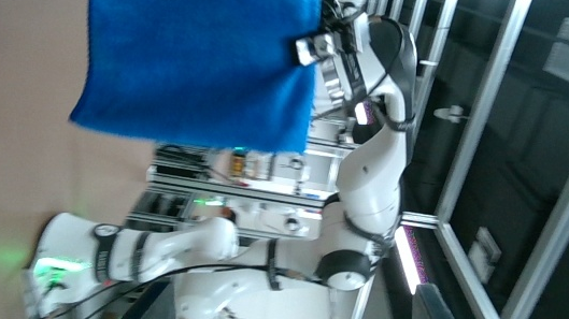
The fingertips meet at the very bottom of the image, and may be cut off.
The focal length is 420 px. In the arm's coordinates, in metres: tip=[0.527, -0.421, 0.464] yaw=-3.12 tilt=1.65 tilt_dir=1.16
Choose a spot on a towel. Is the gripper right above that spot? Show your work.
Towel: at (194, 33)
Spot straight below the gripper: left of the picture
Error right in the picture: about 0.027 m
Error up in the picture: about -0.253 m
Picture right, in the arm's axes = (cos(yaw), sin(yaw)) = (cos(-3.12), sin(-3.12)) = (-1.000, -0.022)
Picture up, in the arm's axes = (-sin(yaw), cos(yaw)) = (0.022, -1.000)
Move = error right * picture right + error up * picture up = 0.027 * (-1.000, -0.022) + (-0.253) * (0.022, -1.000) = (-0.033, 0.252) m
Target = tip + move = (0.527, -0.421) + (-0.033, 0.252) = (0.494, -0.169) m
Distance to move = sqrt((-0.033)^2 + 0.252^2) = 0.254 m
Lined up (within 0.02 m)? 0.254 >= 0.02, so no
